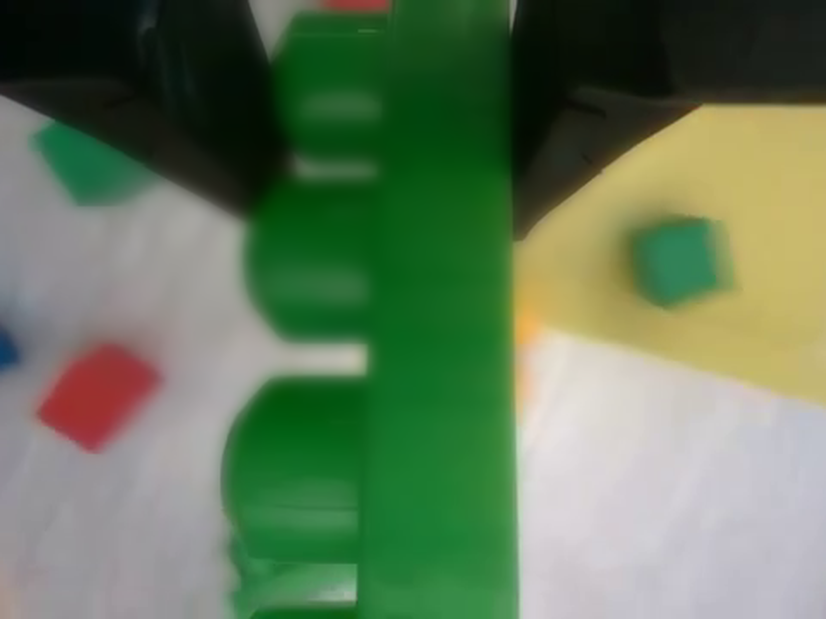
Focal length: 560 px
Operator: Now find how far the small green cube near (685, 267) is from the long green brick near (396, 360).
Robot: 19.1 centimeters
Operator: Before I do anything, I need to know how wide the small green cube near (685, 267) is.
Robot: 4.0 centimeters
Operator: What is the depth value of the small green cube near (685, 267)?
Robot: 22.9 centimeters
